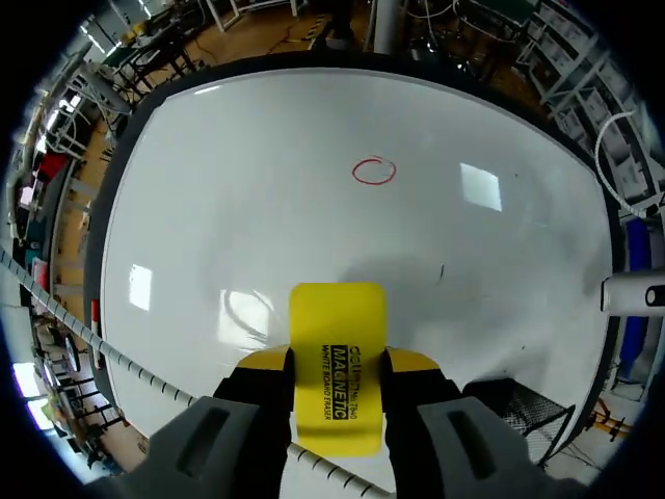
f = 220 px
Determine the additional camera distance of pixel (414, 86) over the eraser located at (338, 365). The gap is 4.1 inches.
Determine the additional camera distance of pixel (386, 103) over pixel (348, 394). The gap is 4.1 inches.
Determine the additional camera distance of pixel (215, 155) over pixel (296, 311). The gap is 3.7 inches.
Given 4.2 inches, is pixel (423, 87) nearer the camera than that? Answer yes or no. No
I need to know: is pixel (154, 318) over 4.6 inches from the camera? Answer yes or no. Yes
